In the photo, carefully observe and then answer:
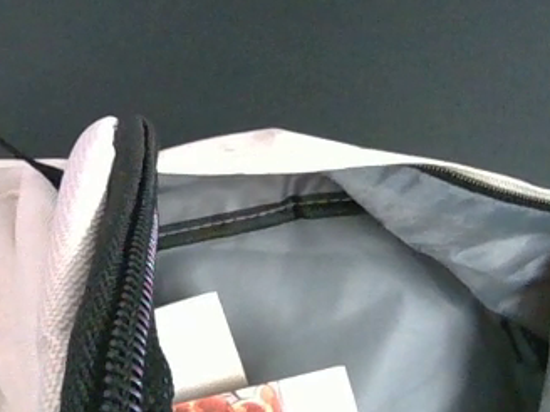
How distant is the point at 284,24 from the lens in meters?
0.475

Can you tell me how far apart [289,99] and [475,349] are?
17.1 centimetres

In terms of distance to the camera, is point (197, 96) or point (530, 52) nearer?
point (197, 96)

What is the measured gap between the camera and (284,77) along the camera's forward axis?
462 millimetres

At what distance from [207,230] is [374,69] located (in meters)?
0.157

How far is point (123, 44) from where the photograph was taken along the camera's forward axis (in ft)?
1.476

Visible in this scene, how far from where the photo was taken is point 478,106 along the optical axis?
0.478 m

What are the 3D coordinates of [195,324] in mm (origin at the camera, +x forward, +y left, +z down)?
(368, 40, 58)

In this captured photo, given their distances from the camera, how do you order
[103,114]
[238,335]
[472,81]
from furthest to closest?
1. [472,81]
2. [103,114]
3. [238,335]

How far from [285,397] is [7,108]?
23.5cm

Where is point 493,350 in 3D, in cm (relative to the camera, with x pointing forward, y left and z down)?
(41.4, -10.8, 7.3)

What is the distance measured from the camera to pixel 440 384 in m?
0.403

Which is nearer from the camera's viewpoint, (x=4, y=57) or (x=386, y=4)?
(x=4, y=57)

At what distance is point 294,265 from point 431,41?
0.595 feet

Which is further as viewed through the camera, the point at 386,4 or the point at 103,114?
the point at 386,4

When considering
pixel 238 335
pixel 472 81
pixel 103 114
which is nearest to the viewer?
pixel 238 335

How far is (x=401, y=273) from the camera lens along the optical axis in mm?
418

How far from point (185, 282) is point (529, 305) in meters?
0.172

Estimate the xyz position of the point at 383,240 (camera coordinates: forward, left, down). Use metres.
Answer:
(0.422, -0.056, 0.018)

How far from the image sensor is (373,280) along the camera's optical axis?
41.5cm

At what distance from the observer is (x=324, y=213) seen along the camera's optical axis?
16.56 inches

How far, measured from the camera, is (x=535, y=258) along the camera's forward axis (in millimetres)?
387

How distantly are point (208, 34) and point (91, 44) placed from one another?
0.247 feet
